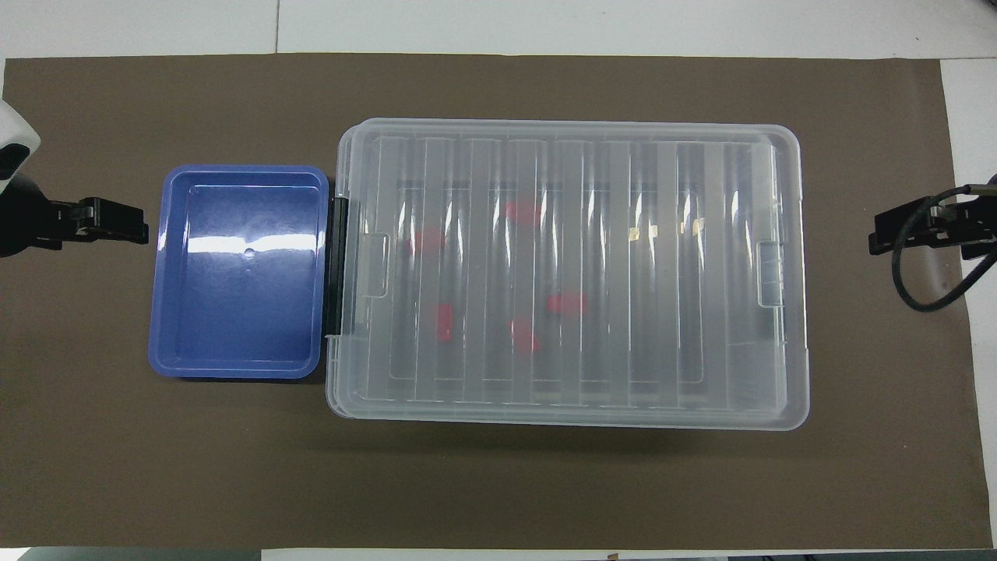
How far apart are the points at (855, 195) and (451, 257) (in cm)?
67.2
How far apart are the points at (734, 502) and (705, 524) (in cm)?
5.5
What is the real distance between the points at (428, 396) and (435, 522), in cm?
26.7
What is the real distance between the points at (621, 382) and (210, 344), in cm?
63.3
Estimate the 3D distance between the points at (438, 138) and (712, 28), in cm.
55.1
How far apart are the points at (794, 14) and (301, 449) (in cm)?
108.7
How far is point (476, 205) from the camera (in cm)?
69.7
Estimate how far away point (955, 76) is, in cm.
89.2
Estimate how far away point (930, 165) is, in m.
0.88
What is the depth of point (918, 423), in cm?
83.8
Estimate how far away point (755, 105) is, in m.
0.89
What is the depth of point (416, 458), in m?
0.82
